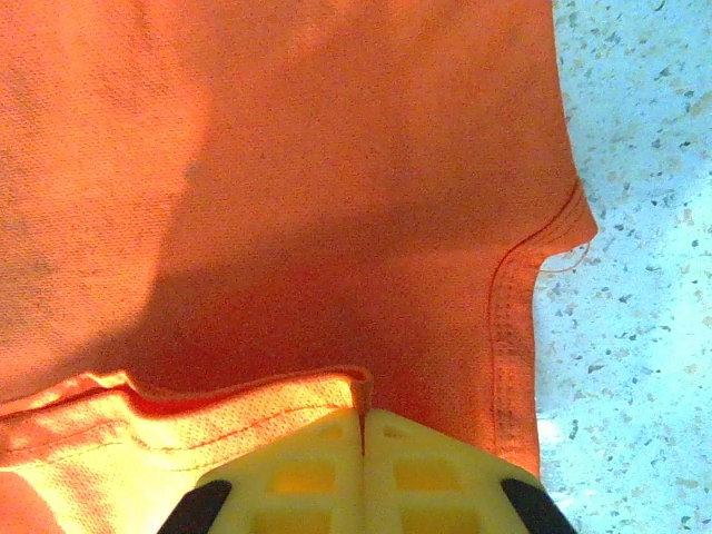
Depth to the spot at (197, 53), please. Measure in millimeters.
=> Close to 139 millimetres.
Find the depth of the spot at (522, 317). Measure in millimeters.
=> Around 145 millimetres.
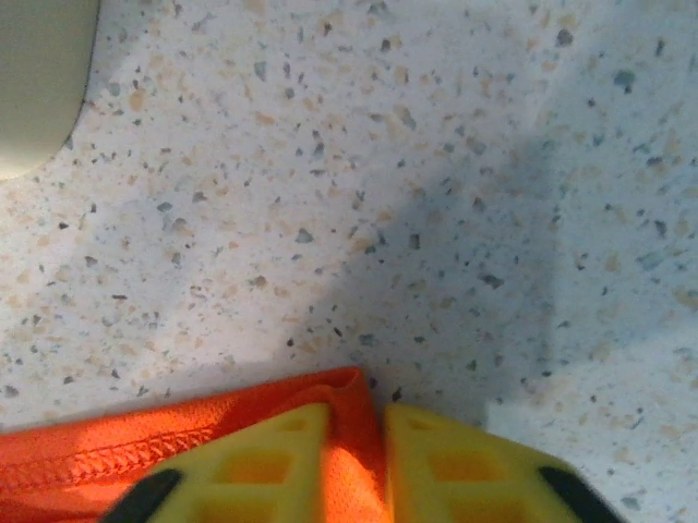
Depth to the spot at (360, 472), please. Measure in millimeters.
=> Close to 93 millimetres.
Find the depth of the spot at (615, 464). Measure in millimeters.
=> Around 92 millimetres.
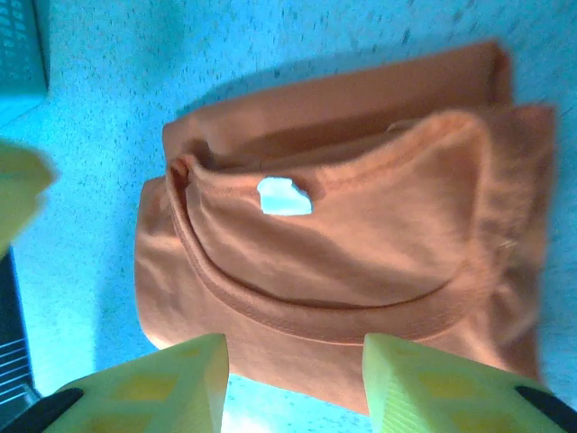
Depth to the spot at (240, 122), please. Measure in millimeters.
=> Close to 182 millimetres.
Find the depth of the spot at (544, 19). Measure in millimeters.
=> Around 119 millimetres.
